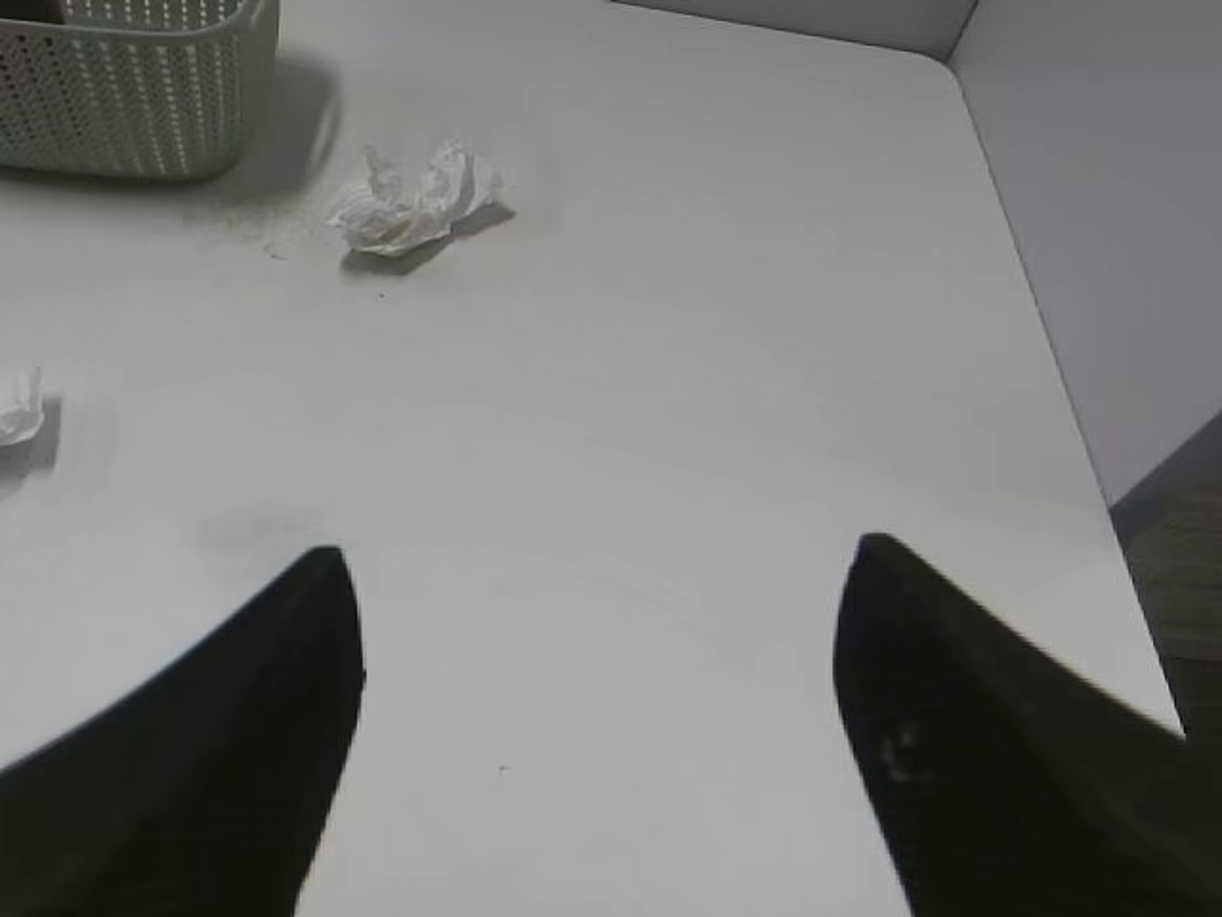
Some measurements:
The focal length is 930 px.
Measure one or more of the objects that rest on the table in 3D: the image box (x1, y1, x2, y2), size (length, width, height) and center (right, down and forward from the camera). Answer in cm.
- crumpled white tissue: [327, 141, 502, 258], [9.5, 3.9, 3.8], [-9.8, -12.9, 47.1] cm

